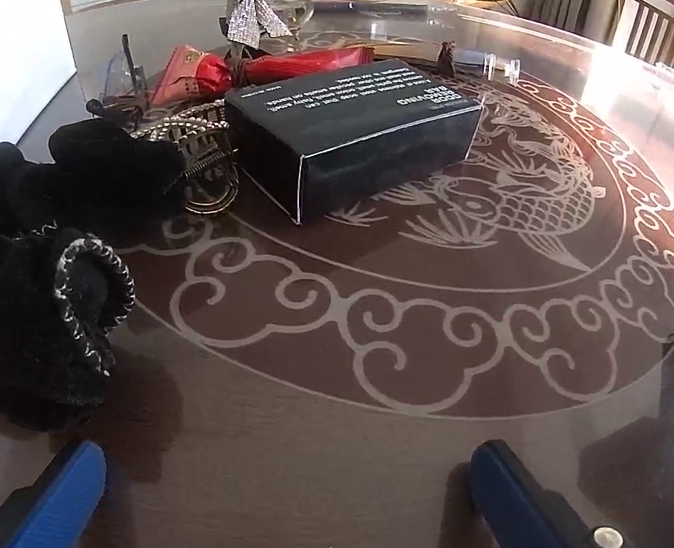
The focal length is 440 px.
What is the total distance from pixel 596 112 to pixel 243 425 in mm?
354

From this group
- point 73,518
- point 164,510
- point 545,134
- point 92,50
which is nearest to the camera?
point 73,518

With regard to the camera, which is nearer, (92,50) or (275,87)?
(275,87)

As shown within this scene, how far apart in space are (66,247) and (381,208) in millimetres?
127

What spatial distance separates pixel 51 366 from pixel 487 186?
193mm

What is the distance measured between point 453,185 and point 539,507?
0.501 feet

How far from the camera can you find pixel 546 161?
0.23 m

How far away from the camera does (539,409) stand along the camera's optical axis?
0.13 metres

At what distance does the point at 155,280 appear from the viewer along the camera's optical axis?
14.6 centimetres

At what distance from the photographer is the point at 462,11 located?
45.5 cm

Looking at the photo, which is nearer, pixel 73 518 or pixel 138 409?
pixel 73 518

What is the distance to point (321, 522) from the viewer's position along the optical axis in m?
0.10

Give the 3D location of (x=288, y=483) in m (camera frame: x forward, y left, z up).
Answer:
(0.106, 0.012, -0.055)

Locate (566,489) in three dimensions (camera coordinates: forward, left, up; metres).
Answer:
(0.110, -0.073, -0.063)

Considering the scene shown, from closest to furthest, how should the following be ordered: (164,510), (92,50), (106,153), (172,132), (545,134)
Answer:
(164,510) < (106,153) < (172,132) < (545,134) < (92,50)

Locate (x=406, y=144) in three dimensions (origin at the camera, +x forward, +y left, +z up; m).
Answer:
(0.171, -0.029, 0.053)

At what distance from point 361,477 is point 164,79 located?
0.757ft

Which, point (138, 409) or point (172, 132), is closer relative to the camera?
point (138, 409)

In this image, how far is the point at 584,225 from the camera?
19.4cm

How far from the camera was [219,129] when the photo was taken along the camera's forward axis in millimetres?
152

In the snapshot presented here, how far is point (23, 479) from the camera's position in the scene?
9.3 cm

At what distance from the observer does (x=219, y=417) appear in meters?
0.12

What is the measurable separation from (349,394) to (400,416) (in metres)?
0.02
